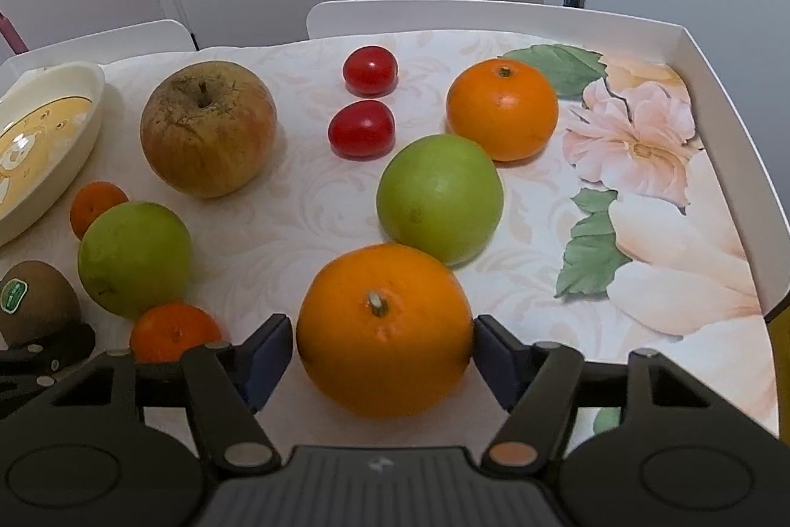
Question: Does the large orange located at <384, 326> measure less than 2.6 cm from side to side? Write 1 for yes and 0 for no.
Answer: 0

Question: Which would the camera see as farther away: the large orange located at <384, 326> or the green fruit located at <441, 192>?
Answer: The green fruit

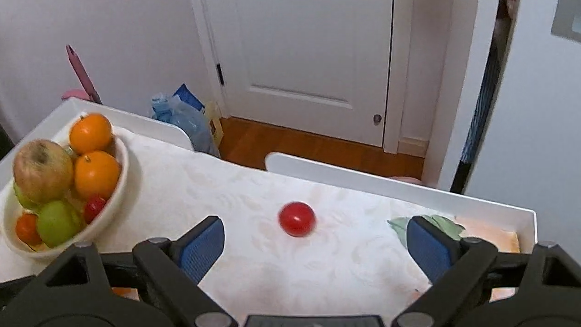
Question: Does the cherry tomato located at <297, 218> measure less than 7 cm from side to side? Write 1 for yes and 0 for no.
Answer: 1

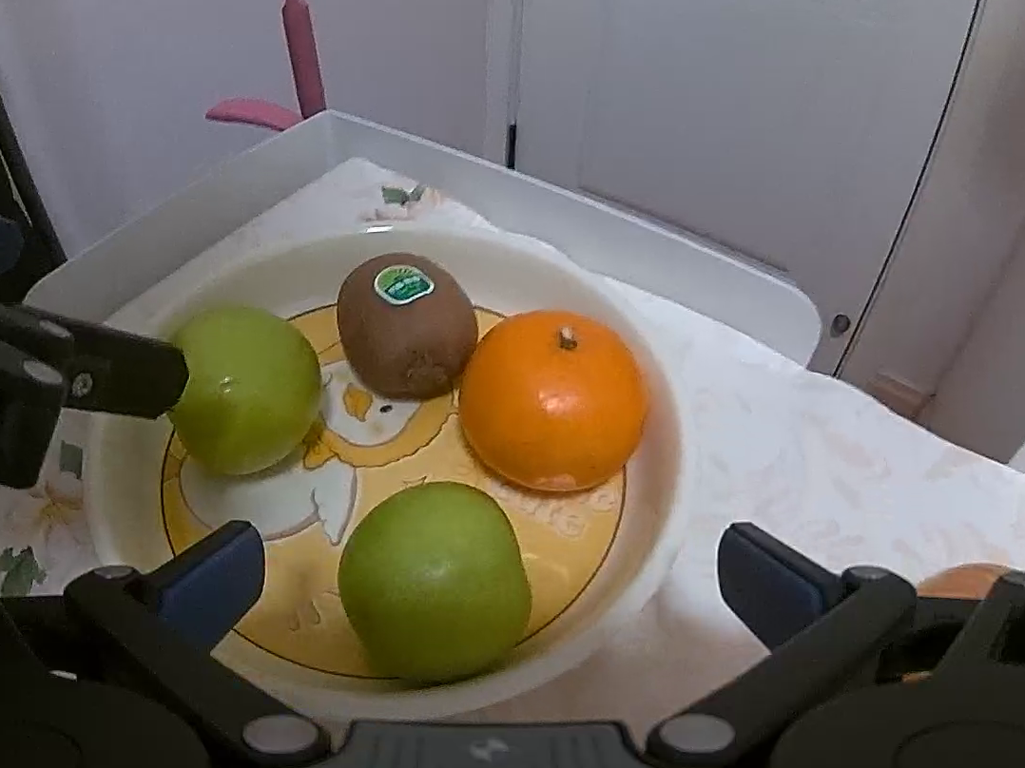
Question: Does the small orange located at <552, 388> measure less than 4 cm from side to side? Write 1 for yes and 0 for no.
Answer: 0

